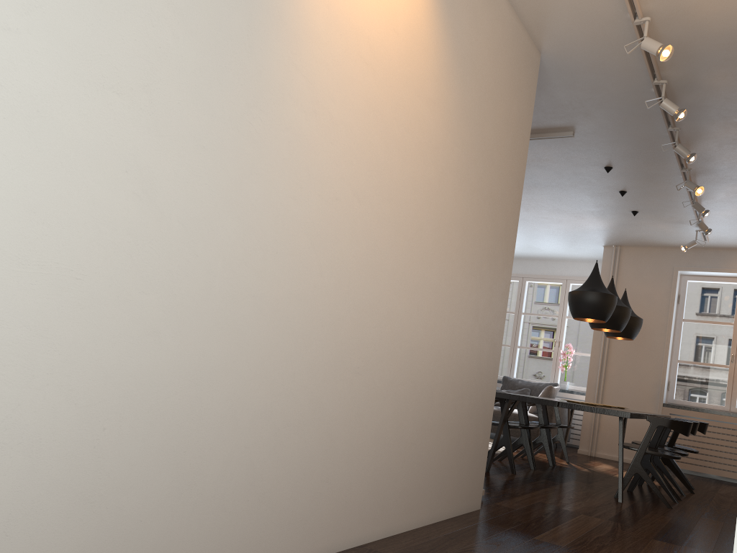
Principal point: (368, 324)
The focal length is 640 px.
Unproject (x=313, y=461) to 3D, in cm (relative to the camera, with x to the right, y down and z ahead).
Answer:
(-20, 50, 230)

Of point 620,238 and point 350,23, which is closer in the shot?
point 350,23

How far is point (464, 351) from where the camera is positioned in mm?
3352

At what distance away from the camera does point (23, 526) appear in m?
1.41

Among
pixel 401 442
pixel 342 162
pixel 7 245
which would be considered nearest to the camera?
pixel 7 245

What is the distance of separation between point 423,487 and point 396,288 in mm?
1033

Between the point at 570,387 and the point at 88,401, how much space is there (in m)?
8.79

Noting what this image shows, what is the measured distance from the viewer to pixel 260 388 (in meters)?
2.02

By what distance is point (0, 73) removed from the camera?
4.20 feet

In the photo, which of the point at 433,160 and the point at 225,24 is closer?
the point at 225,24

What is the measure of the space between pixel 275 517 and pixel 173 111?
4.32 ft

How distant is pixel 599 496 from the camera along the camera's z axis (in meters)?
4.92

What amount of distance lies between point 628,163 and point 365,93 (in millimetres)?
3881

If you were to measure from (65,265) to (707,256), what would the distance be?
8.12m

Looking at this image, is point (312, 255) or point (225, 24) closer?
point (225, 24)

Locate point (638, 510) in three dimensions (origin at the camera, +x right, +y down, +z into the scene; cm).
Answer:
(192, 132, 452)

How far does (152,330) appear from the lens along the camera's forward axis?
1.65m

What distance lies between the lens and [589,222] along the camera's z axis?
7.54m

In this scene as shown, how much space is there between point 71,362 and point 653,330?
25.9 feet

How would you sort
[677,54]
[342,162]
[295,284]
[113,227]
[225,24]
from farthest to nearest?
[677,54], [342,162], [295,284], [225,24], [113,227]

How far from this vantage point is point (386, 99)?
2498 millimetres

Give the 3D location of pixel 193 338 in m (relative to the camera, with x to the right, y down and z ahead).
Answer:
(-0.49, 0.04, 1.78)

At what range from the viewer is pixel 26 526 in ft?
4.64
